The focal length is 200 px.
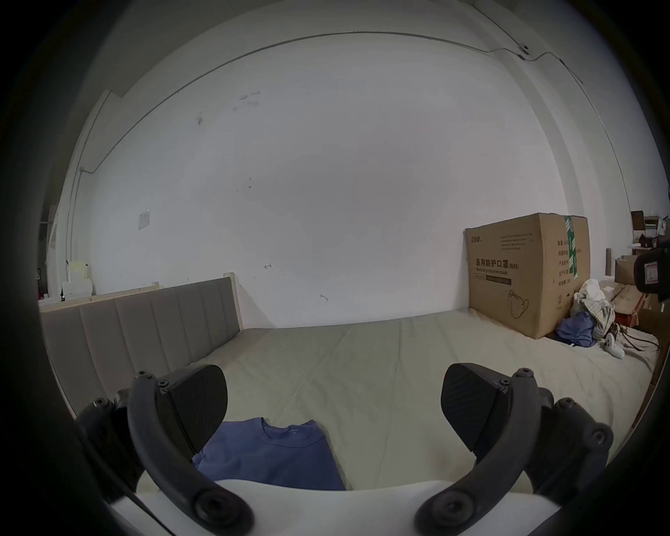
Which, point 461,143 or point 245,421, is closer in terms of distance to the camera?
point 245,421

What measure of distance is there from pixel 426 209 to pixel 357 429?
1.146 metres

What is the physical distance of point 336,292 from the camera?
1161 millimetres

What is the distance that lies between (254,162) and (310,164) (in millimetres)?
408

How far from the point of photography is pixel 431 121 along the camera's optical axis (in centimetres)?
103.2

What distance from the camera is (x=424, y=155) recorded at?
106.0cm

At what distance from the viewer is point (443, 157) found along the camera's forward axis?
3.436 feet

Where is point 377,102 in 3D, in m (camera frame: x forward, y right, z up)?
(1.061, 0.299, 1.188)

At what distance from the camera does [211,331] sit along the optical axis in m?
0.881

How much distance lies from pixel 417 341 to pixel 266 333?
0.832m

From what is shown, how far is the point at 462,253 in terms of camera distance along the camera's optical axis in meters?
1.080

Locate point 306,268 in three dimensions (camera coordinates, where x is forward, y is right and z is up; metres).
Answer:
(1.169, -0.169, -0.001)

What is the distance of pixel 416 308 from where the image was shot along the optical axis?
1126 mm

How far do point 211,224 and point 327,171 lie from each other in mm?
888

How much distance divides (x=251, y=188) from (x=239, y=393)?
1171 mm

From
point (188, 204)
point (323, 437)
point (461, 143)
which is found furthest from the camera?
point (188, 204)

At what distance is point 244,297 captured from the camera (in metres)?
1.215

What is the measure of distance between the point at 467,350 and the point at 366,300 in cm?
64.9

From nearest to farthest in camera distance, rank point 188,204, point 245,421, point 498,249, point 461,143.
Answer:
point 245,421 < point 498,249 < point 461,143 < point 188,204

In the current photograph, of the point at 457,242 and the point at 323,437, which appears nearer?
the point at 323,437

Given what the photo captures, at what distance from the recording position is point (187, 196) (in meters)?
1.220

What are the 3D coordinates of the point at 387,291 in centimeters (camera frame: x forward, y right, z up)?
(113.5, 30.5, -13.7)
